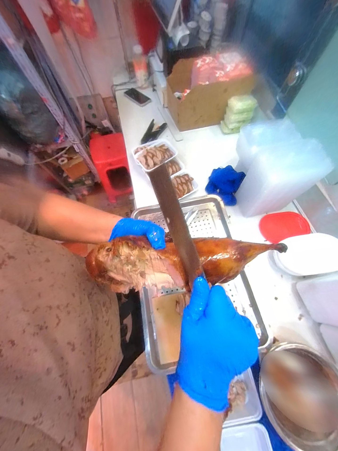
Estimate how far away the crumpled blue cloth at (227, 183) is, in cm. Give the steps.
Endpoints: (236, 171), (224, 204)
Physical size ≈ 14.1 cm
Size in pixels = √((236 − 224)² + (204 − 171)²) = 35 px
Focal length ≈ 160 px
Distance = focal length × physical size ÷ size in pixels = 160 × 14.1 ÷ 35 = 64.5 cm
